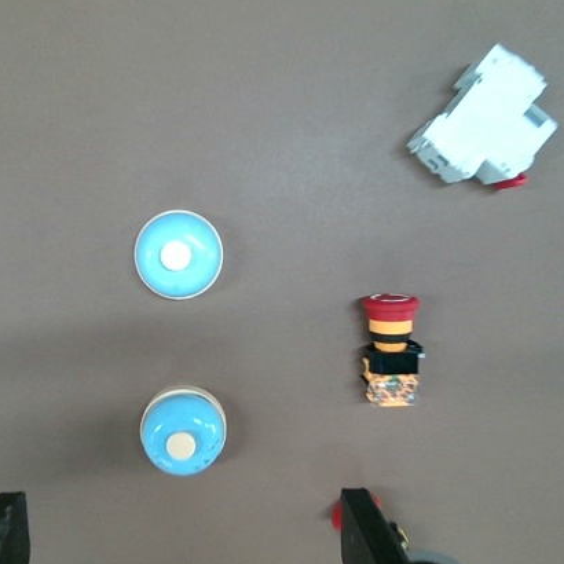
Looking from the camera, where would a wedge on the white breaker stop it from drifting sideways into the red emergency button at <388, 348>, right or left?
Answer:
left
If a laser pointer held at the white breaker put its dot on the red emergency button at <388, 348>, in which direction across the image was it shining, right or left?
Answer:
left
If the robot must leave behind whichever item appears nearer the top of the photo, which of the red emergency button at <388, 348> or the white breaker does it take?
Answer:
the red emergency button
If the items were listed from top to bottom as they appear in the image, would the white breaker come before the red emergency button at <388, 348>?
Answer:
yes
